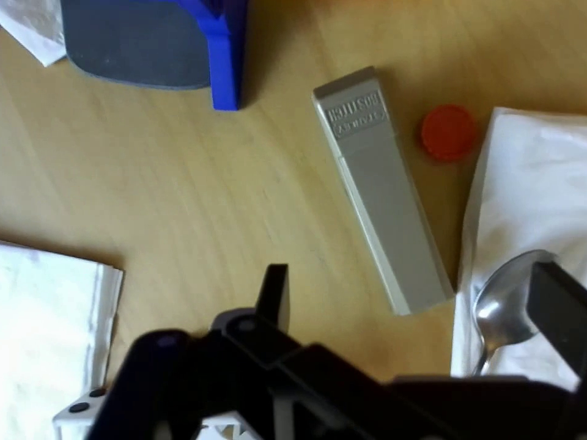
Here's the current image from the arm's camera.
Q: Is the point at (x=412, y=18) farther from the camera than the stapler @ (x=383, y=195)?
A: yes
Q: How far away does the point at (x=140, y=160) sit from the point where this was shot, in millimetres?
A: ~285 mm
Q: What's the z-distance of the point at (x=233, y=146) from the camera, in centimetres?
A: ~27.4 cm
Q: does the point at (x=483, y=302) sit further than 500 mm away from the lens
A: no
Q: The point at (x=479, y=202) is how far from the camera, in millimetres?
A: ~245 mm
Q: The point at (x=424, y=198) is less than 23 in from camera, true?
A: yes
